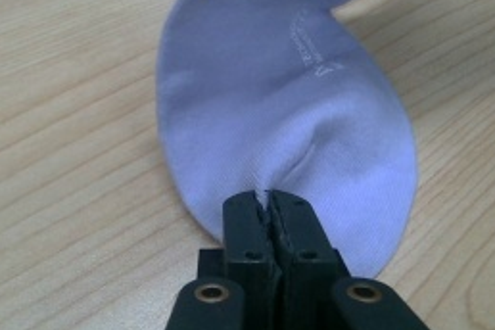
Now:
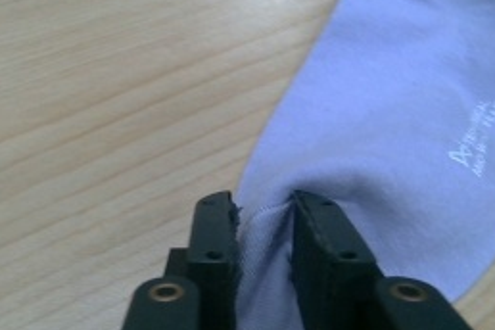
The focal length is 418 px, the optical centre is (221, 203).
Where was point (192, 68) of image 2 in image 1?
[98, 80]
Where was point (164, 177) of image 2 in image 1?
[67, 198]
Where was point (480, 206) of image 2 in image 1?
[387, 200]
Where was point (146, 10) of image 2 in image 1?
[50, 22]
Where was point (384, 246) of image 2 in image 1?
hidden
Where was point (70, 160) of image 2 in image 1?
out of view
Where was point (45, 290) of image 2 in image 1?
out of view
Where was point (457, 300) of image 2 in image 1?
hidden
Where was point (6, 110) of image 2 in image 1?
out of view
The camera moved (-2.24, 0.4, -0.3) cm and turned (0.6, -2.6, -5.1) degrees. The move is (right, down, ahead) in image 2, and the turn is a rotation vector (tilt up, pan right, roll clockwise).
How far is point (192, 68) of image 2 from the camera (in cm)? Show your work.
Same point in image 1: (98, 80)
Lens distortion: small
Without the rotation = (98, 80) rotated by (-0.6, 2.6, 5.1) degrees = (130, 77)
Shift in x = 130 − 192 = -62 px
Pixels from centre = 130 − 221 = -91 px
Depth = (focal length × move right − pixels from centre × move ahead) ÷ shift = (418 × (-2.24) − (-91) × (-0.3)) ÷ (-62) = (-936.32 − 27.3) ÷ (-62) = -963.62 ÷ (-62) = 15.5 cm
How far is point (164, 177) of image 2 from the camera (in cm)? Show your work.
Same point in image 1: (67, 198)
Lens distortion: small
Without the rotation = (67, 198) rotated by (-0.6, 2.6, 5.1) degrees = (89, 190)
Shift in x = 89 − 164 = -75 px
Pixels from centre = 89 − 221 = -132 px
Depth = (focal length × move right − pixels from centre × move ahead) ÷ shift = (418 × (-2.24) − (-132) × (-0.3)) ÷ (-75) = (-936.32 − 39.6) ÷ (-75) = -975.92 ÷ (-75) = 13.0 cm
